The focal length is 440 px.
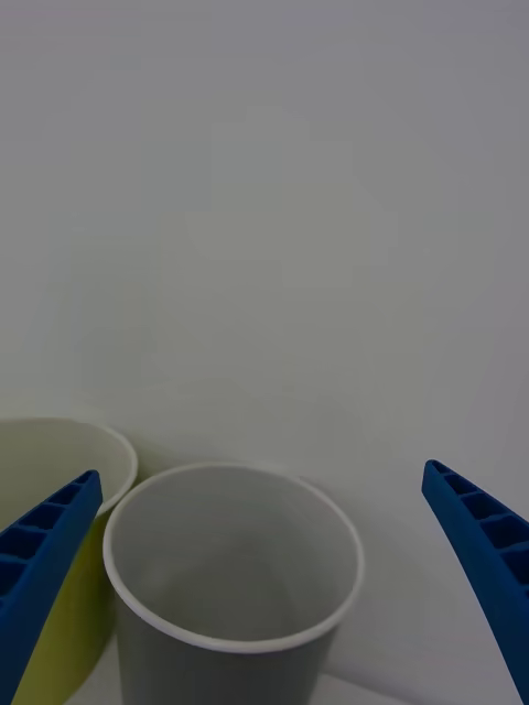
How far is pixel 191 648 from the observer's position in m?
0.27

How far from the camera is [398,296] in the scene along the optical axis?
37.7 cm

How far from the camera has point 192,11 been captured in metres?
0.36

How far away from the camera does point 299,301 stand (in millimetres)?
399

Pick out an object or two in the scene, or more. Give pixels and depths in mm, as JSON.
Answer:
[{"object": "light green bin", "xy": [60, 463], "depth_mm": 486}, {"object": "gray bin", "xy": [227, 594], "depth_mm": 469}]

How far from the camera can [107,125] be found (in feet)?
1.34

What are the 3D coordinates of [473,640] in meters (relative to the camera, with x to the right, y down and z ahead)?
(0.221, 0.295, 0.444)

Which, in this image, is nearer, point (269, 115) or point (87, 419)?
point (269, 115)

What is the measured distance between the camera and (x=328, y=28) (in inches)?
13.45

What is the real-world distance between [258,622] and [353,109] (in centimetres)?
50.6

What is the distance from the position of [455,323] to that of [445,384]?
56 mm

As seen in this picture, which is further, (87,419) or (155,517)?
(87,419)

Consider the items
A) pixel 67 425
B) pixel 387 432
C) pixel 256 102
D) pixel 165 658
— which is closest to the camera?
pixel 165 658

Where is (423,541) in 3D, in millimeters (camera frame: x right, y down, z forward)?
(163, 186, 429)

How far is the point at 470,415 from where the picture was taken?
0.39m

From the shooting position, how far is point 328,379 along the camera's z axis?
1.350 ft

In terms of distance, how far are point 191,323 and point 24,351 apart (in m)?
0.21

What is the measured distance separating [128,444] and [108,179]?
0.27 m
